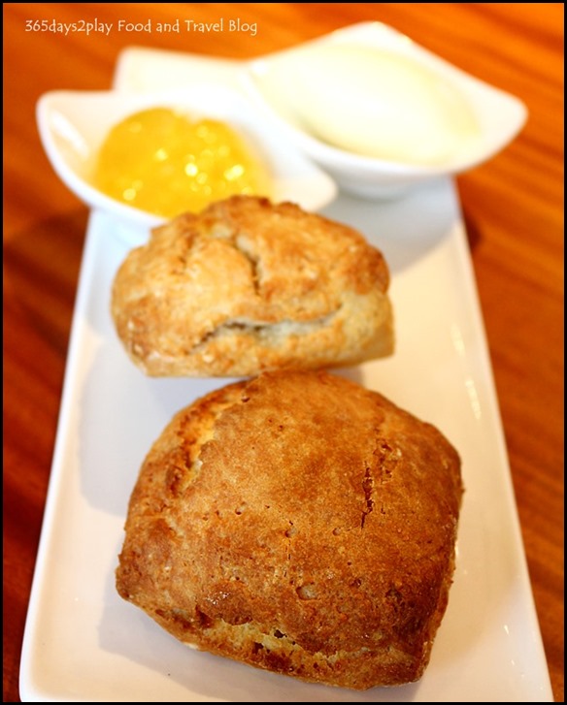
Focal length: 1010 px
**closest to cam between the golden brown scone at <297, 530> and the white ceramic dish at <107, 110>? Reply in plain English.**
Looking at the golden brown scone at <297, 530> and the white ceramic dish at <107, 110>, what sits nearer the lens is the golden brown scone.

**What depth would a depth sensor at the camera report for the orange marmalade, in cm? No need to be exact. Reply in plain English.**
By my estimate, the orange marmalade is 27 centimetres from the camera.

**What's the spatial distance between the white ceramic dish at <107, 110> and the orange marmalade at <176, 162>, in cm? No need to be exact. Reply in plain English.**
The orange marmalade at <176, 162> lies at a distance from the white ceramic dish at <107, 110> of about 3 centimetres.

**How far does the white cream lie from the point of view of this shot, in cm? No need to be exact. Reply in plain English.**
The white cream is at a depth of 28 centimetres.

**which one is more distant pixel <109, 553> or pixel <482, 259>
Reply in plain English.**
Of pixel <109, 553> and pixel <482, 259>, the one sitting further away is pixel <482, 259>.

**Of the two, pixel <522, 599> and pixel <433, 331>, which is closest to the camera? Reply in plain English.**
Of pixel <433, 331> and pixel <522, 599>, the one nearer the lens is pixel <522, 599>.

